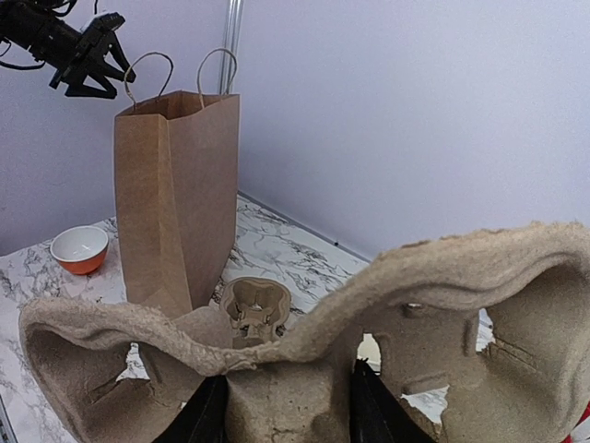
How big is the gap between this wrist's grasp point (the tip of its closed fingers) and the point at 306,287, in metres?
0.50

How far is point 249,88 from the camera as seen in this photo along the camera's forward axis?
0.81 metres

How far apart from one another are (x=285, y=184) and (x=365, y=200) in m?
0.23

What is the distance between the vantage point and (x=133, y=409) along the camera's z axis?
106mm

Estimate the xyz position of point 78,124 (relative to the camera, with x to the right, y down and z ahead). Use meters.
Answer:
(-0.462, -0.210, 0.579)

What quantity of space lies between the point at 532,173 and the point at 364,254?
411 millimetres

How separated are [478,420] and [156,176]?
15.14 inches

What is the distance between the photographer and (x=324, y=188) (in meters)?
0.75

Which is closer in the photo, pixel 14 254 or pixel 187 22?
pixel 14 254

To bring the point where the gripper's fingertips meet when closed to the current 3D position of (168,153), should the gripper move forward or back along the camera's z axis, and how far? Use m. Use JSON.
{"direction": "forward", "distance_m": 0.245}

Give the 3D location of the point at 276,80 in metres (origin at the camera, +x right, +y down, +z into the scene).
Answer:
(-0.028, -0.348, 0.751)

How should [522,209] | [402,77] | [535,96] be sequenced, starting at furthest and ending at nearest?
[402,77] > [522,209] > [535,96]

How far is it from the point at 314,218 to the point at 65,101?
2.132 ft

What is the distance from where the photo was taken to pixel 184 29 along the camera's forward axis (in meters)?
0.68

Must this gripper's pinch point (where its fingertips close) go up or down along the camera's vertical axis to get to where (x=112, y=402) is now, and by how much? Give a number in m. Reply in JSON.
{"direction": "down", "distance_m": 0.025}

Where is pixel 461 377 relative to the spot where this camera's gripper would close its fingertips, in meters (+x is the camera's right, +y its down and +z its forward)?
(0.064, 0.007, 0.003)

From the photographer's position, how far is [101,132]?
63.4 cm

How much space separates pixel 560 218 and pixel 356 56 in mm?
517

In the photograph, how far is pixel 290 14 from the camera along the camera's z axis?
666 millimetres

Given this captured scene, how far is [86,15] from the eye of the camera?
1.568 feet

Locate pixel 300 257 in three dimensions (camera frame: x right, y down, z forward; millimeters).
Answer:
(27, 82, 669)

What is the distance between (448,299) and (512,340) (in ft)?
0.18

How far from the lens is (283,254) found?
669mm

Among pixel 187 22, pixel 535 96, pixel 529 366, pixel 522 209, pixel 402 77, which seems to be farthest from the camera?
pixel 187 22

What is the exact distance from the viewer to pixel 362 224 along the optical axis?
2.326ft

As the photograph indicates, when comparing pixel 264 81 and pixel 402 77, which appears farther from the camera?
pixel 264 81

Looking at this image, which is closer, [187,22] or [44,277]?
[44,277]
